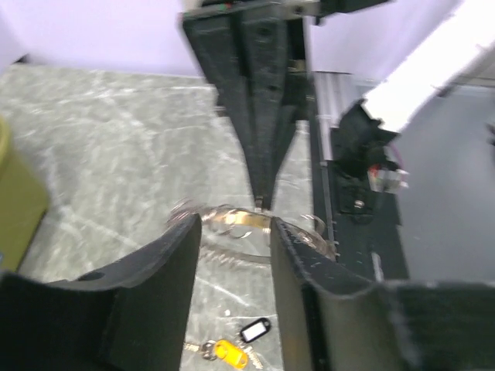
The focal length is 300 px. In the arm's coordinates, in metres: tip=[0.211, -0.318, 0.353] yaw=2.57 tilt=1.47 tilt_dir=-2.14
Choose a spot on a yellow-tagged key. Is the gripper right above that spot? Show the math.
Yellow-tagged key: pixel (227, 352)
Going straight down, the gripper lands at: (237, 331)
Gap right in the image ~ -0.012 m
Gap up in the image ~ -0.026 m
Image right, in the arm's axes = (cos(yaw), sin(yaw)) = (cos(2.57), sin(2.57)) = (-0.841, 0.541)
Image up, in the arm's axes = (-sin(yaw), cos(yaw)) = (-0.541, -0.841)
Move = gap right * image right + gap up * image up = -0.012 * (-0.841, 0.541) + (-0.026) * (-0.541, -0.841) = (0.024, 0.015) m
Target = tip + move = (0.211, -0.318) + (0.024, 0.015) = (0.235, -0.303) m
Length of the move = sqrt(0.024**2 + 0.015**2) = 0.028 m
Lined up (within 0.02 m)? 0.028 >= 0.02, so no
